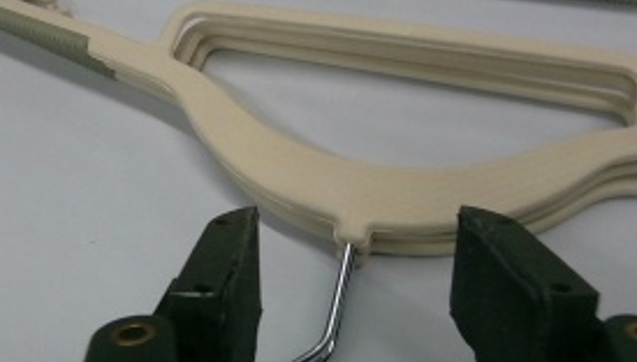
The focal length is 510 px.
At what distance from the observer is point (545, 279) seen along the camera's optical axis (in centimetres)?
7.2

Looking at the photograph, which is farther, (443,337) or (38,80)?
(38,80)

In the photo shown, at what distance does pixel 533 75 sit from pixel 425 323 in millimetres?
89

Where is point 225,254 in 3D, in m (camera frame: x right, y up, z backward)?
(-0.015, -0.012, -0.082)

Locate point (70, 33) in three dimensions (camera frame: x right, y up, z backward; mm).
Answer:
(-88, 52, -181)

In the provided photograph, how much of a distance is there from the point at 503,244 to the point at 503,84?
3.87 inches

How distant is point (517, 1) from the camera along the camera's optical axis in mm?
188

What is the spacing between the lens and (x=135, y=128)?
0.565ft

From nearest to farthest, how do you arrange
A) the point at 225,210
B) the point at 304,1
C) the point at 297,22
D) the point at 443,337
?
the point at 443,337 → the point at 225,210 → the point at 297,22 → the point at 304,1

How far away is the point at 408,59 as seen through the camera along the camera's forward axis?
172mm

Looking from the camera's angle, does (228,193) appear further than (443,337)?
Yes

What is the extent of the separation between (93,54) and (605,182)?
169 mm

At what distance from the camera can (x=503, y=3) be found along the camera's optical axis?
18.8 centimetres

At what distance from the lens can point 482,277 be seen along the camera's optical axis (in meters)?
0.086

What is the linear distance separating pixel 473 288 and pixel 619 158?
0.263 ft

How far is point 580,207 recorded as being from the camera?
0.467 feet

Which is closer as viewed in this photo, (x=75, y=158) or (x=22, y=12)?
(x=75, y=158)

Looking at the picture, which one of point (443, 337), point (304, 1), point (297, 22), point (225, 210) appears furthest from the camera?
point (304, 1)

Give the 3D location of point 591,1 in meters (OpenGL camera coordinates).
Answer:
(0.098, 0.064, -0.185)

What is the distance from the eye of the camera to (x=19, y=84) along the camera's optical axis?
18.8 centimetres

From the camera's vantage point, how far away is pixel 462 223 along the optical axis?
0.095 m

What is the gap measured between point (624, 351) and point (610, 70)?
0.399 feet
